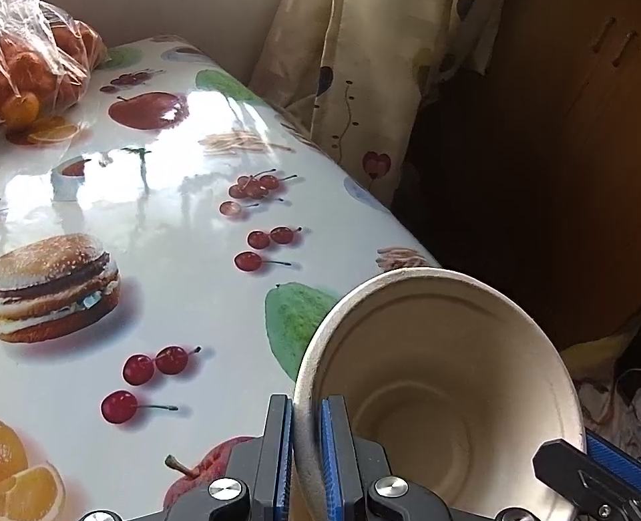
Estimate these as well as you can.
From where the camera stands, is the curtain located at 359,22 or the fruit-print table located at 72,189 closer?
fruit-print table

From where the camera stands, is the beige paper bowl located at 439,403 or the point at 400,150 closer?
beige paper bowl located at 439,403

From where the camera stands, is the point at 504,30 or the point at 187,254 closer?
point at 187,254

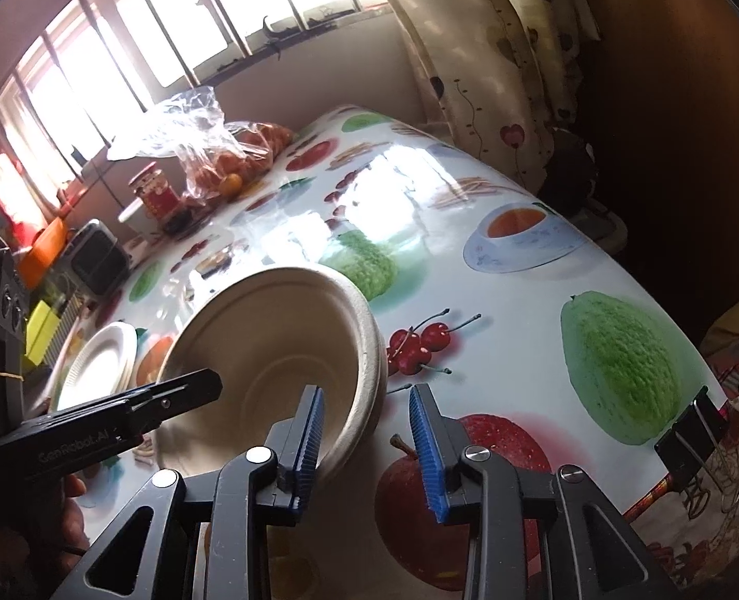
From where the camera stands, is the point at 351,176 or the point at 548,383 closer?
point at 548,383

From where the camera stands, is the point at 322,55 or the point at 603,262 closer?
point at 603,262

From where the camera stands, is the point at 122,472 or the point at 527,432 closer?
point at 527,432

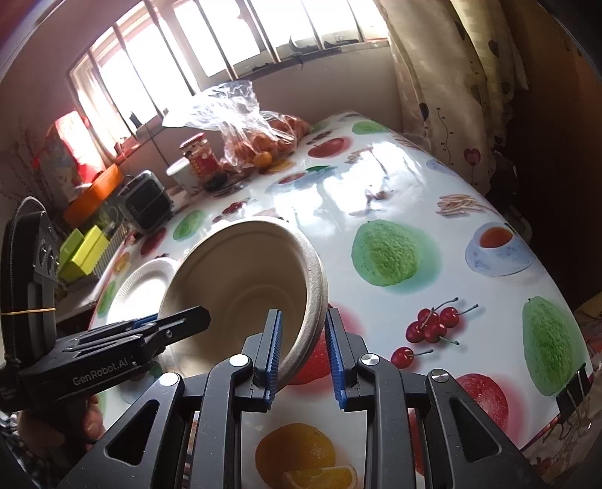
From where the camera stands, is the bowl located at 240,263 or the white ribbed paper plate located at 143,286 closer?
bowl

From where the camera stands, is the point at 399,71 or the point at 388,217 closer?
point at 388,217

From where the camera stands, is the point at 489,221 or the point at 125,298 closer?
point at 489,221

